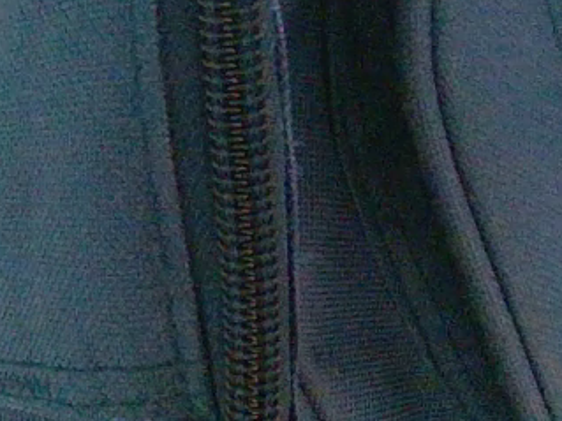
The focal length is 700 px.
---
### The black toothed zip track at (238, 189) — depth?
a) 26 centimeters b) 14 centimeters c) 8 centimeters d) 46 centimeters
c)

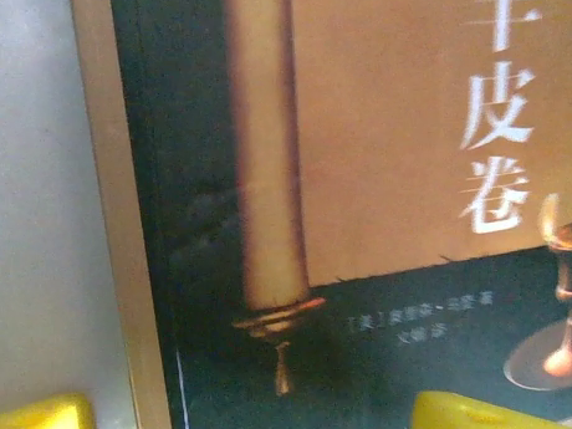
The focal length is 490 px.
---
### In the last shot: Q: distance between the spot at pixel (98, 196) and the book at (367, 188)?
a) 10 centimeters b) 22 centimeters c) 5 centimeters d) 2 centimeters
c)

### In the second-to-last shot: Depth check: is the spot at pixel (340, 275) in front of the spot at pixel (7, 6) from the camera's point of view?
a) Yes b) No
b)

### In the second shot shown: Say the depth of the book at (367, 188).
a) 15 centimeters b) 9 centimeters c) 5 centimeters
b)

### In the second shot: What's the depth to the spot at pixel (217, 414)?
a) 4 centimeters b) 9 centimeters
b)

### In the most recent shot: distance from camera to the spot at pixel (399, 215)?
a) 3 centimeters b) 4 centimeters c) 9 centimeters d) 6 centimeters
c)

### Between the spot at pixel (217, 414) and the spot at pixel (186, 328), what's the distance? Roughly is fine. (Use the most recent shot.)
2 centimeters

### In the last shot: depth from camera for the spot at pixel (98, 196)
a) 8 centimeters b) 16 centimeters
a)

